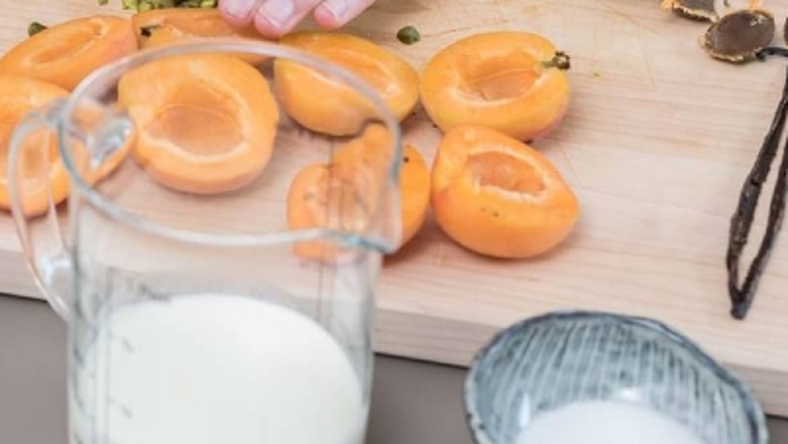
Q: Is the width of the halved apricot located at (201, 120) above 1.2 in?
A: Yes
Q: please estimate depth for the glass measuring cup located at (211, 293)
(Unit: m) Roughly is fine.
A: ~0.81 m
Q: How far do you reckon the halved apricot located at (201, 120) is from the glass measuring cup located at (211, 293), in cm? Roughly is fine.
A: ~7 cm
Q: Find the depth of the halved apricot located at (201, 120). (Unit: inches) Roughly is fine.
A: ~34 in
